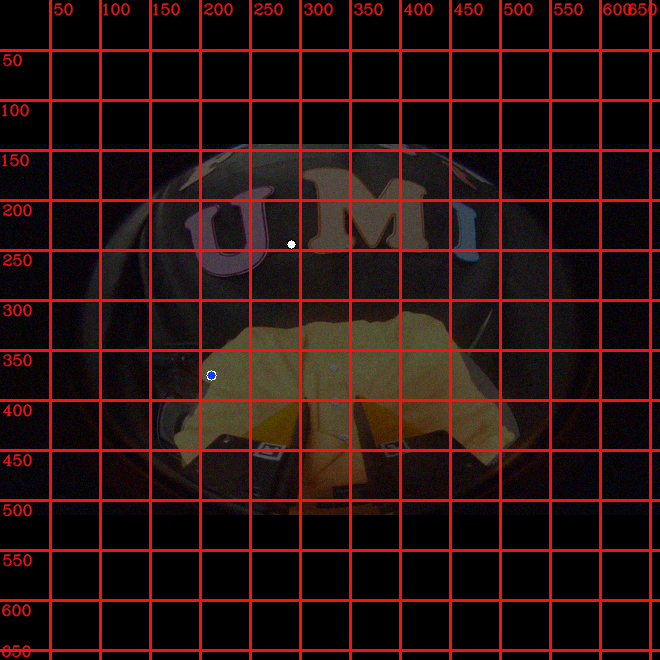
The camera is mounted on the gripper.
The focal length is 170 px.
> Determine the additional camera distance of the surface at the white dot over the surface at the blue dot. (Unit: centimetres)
About 20.7 cm.
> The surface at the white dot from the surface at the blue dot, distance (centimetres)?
About 37.8 cm.
